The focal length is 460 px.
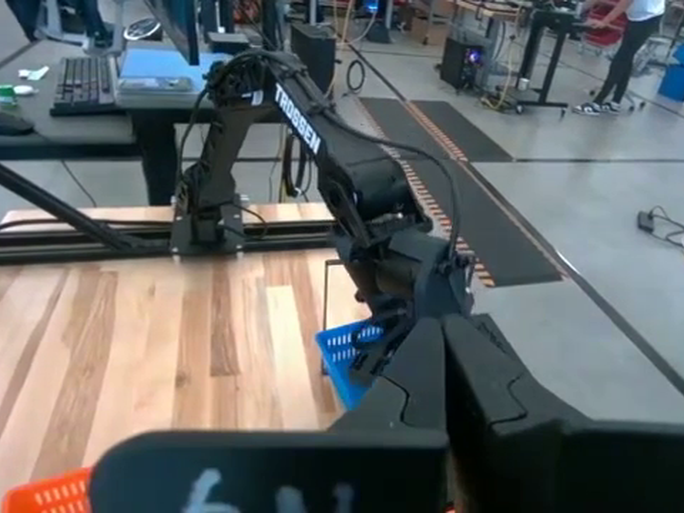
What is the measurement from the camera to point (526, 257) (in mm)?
2513

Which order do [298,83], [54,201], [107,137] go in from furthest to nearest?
[107,137], [54,201], [298,83]

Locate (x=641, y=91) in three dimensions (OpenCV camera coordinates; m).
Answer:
(3.926, -2.161, 5.628)

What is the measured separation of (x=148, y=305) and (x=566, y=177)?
11.511 feet

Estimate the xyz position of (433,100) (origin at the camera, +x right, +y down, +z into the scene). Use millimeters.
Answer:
(1002, -1685, 4908)

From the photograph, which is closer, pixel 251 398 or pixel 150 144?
pixel 251 398

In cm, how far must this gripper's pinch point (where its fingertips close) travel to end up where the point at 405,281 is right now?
29.2

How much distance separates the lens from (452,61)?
4.968 metres

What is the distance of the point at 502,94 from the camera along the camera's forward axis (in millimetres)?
4734

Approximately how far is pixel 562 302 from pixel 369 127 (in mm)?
2366

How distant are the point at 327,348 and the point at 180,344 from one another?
0.777ft

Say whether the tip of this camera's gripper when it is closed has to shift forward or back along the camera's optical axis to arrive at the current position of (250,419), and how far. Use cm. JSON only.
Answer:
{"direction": "forward", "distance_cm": 48.6}

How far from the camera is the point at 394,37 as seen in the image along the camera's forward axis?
6146 millimetres

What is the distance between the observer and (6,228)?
0.872 meters

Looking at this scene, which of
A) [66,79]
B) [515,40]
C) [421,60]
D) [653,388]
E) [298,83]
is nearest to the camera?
[298,83]

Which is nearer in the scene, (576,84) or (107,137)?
(107,137)

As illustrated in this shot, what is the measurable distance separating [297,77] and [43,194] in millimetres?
491

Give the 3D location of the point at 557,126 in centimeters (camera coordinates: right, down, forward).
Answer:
(221.8, -134.0, 452.0)

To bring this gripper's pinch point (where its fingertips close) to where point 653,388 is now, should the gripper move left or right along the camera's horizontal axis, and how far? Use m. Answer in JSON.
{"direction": "right", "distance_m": 1.265}

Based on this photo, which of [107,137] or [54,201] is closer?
[54,201]

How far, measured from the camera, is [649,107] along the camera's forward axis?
5.231m

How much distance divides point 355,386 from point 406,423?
47.1 cm

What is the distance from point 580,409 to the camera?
166.2 centimetres

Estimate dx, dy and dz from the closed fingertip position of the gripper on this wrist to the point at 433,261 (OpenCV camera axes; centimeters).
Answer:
(5.6, -1.5, 27.7)

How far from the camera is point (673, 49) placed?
5.161 m

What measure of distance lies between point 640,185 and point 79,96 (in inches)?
149.12

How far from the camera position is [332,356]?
585 mm
